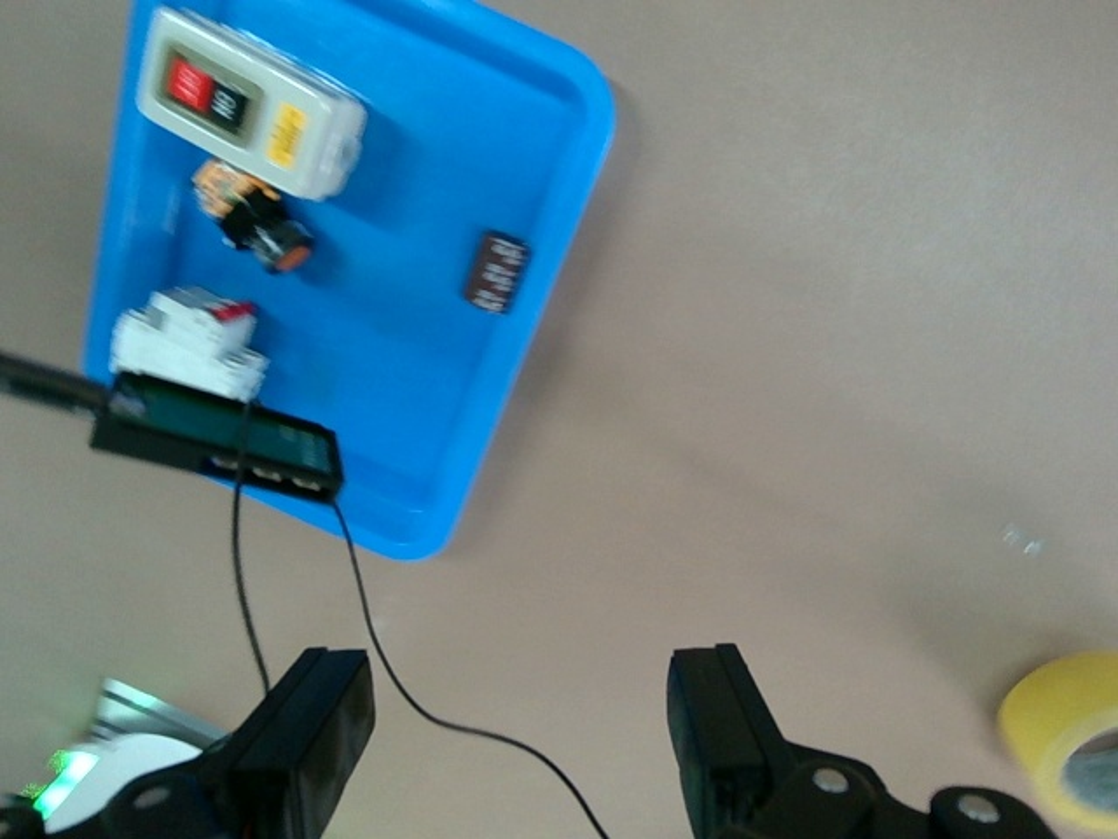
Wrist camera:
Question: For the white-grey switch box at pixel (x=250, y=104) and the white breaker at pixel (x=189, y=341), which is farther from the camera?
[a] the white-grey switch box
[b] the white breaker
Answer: b

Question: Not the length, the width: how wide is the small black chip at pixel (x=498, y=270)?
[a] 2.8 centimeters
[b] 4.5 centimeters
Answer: a

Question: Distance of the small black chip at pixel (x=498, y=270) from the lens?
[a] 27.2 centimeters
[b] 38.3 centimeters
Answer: b

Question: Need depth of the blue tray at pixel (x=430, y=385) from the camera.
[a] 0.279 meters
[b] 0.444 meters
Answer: b

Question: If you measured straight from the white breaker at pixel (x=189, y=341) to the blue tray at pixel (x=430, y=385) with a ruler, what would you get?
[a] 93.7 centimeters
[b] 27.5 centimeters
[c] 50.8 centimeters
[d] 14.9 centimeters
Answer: d

